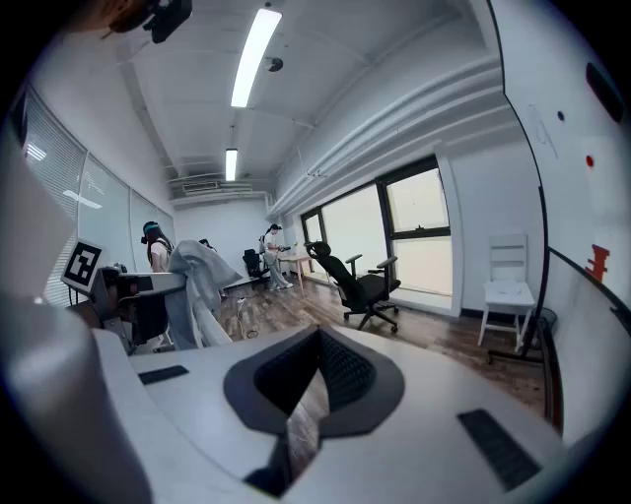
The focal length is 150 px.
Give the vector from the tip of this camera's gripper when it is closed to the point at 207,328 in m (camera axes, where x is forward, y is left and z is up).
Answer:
(0.076, 0.164, -0.061)

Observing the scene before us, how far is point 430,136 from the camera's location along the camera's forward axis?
1031 mm

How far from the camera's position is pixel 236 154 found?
2.114 meters

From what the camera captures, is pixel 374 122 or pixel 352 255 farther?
pixel 352 255

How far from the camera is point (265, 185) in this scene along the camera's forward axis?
4.288 meters

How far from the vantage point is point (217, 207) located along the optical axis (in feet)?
12.495

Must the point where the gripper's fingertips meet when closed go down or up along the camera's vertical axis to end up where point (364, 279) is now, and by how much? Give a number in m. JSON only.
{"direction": "down", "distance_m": 0.249}

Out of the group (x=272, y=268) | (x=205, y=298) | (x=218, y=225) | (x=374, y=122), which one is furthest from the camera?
(x=218, y=225)

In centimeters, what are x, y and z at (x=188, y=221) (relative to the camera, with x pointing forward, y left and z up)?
(336.5, 369.0, 91.2)

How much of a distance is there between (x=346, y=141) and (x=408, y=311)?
205.4 centimetres

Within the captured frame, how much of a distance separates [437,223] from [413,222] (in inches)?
12.28

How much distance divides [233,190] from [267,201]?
1.049 meters

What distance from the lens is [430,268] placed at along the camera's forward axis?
1.671m

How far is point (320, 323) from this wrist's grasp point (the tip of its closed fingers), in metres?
1.824

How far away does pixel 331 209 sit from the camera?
10.106 feet

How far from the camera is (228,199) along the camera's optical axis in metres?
3.967

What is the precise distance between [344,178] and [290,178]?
1.794 meters

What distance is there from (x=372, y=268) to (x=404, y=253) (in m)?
0.679

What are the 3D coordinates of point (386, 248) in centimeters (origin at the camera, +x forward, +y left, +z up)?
(208.3, -99.7, 8.2)

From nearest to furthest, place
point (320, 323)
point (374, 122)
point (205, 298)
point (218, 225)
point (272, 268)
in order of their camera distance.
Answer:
point (205, 298)
point (374, 122)
point (320, 323)
point (272, 268)
point (218, 225)

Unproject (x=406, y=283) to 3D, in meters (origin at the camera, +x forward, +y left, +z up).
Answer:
(2.013, -1.301, -0.446)

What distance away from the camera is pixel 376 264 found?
2413mm

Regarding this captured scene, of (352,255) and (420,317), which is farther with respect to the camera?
(352,255)

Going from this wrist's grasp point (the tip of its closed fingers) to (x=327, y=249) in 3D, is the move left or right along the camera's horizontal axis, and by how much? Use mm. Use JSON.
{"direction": "right", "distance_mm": 74}

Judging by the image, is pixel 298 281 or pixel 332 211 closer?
pixel 332 211

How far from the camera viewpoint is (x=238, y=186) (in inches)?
147.59

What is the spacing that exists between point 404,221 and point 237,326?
2816mm
